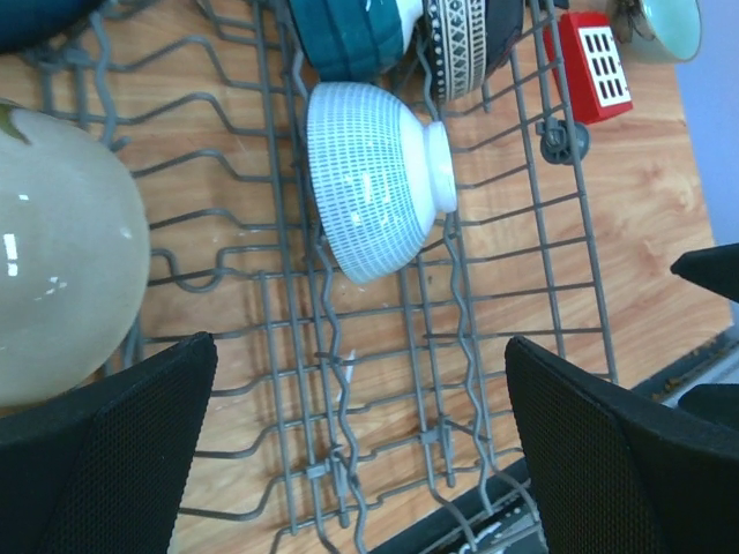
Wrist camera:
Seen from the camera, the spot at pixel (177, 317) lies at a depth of 10.4 in.
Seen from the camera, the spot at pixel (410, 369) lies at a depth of 13.5 in.
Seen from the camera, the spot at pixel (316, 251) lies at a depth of 12.2 in.
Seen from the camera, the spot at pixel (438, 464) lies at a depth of 13.6 in.
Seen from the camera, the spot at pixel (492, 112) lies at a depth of 16.7 in.
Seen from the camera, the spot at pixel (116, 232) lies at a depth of 7.0 in.
